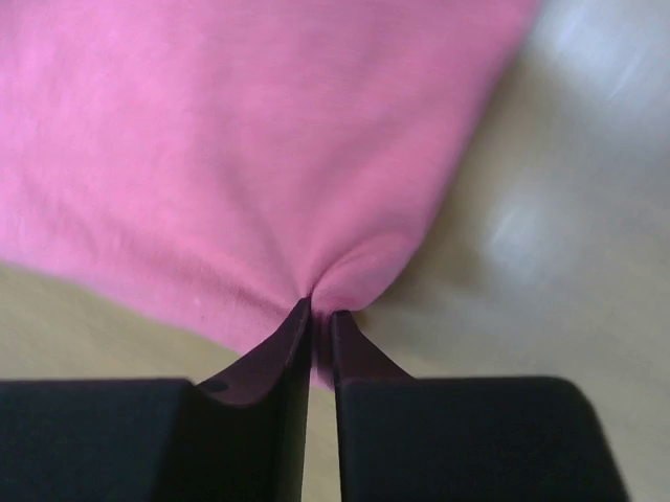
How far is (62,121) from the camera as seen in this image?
0.496ft

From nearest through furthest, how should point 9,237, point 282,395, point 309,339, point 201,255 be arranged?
point 282,395 → point 309,339 → point 201,255 → point 9,237

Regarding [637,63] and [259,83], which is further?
[259,83]

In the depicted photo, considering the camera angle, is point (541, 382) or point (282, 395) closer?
point (541, 382)

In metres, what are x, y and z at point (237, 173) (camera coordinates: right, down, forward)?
(-0.034, -0.027, 0.139)

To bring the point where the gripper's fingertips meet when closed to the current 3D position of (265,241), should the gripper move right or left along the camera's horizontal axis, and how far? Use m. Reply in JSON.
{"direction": "left", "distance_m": 0.020}

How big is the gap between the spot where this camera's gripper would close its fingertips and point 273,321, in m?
0.025

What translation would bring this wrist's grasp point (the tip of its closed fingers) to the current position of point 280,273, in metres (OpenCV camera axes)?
(-0.015, -0.012, 0.002)

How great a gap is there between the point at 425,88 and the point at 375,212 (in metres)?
0.039

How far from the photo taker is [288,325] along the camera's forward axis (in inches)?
4.60

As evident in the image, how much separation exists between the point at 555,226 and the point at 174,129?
0.125 meters

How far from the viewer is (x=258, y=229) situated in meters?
0.146

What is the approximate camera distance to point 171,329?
0.638ft

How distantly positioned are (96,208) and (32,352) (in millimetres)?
139

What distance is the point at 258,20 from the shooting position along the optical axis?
115 mm

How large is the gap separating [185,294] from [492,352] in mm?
123

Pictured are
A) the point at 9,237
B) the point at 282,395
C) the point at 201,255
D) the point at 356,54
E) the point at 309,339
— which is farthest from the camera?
the point at 9,237

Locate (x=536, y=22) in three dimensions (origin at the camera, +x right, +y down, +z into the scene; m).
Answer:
(0.047, -0.055, 0.097)

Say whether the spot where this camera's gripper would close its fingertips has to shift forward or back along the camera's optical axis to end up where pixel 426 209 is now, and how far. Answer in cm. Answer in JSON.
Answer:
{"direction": "back", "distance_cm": 2.4}

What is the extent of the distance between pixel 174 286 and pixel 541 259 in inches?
5.48

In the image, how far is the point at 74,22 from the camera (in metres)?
0.131

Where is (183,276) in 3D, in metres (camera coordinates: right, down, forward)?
(-0.063, 0.010, 0.167)

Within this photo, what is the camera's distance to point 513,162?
0.374ft

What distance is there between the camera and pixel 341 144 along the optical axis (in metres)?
0.124

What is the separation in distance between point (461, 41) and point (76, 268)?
0.178 m

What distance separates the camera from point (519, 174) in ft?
0.377

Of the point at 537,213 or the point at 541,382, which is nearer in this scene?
the point at 541,382
